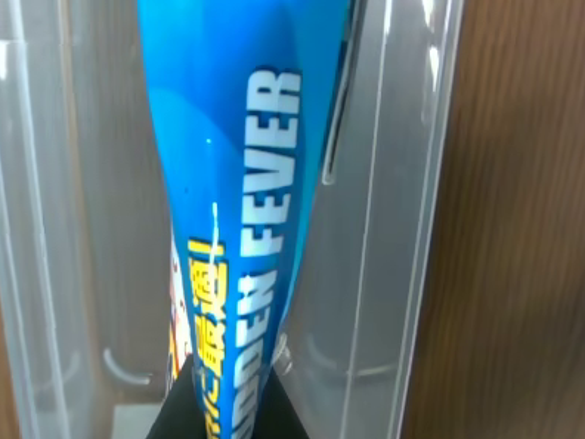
When the point at (529, 148) and the packet @ (232, 172) are compared by distance to the camera, the closer is the packet @ (232, 172).
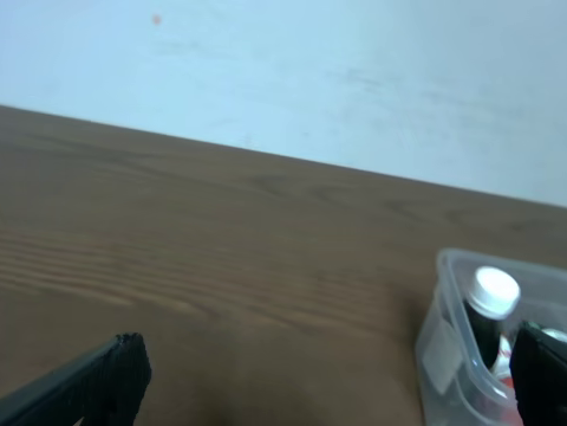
When the point at (427, 378) and the bottle @ (493, 295) are compared by distance to the camera, the closer is the bottle @ (493, 295).
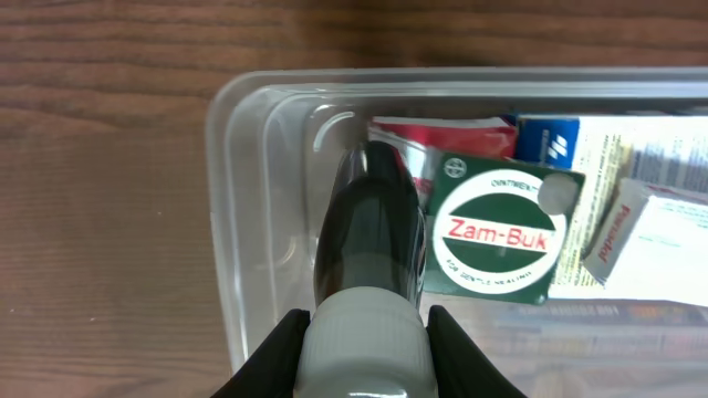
When the dark bottle @ (371, 238) and the point at (10, 88) are compared by distance to the camera, the closer is the dark bottle @ (371, 238).
